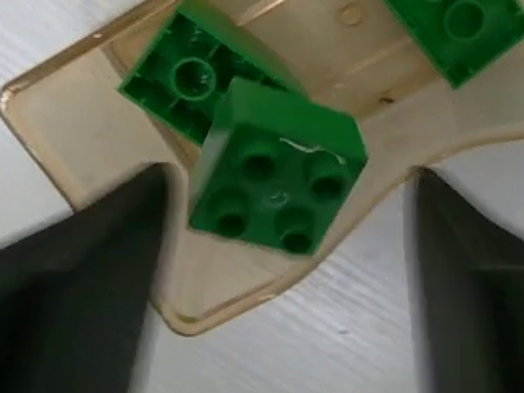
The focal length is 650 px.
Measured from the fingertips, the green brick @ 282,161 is 1.0 inches away.
